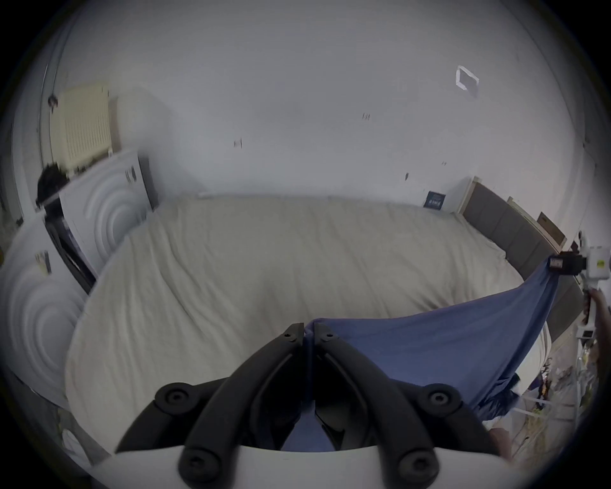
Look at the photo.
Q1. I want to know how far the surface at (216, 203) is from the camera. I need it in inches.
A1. 30.8 in

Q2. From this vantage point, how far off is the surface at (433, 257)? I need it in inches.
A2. 24.5 in

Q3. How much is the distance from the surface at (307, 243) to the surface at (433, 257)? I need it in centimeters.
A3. 51.6 cm

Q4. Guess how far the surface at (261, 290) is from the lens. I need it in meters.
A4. 0.451 m

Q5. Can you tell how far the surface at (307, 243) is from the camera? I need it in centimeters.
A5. 61.4 cm

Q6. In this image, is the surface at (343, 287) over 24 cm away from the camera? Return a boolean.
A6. true

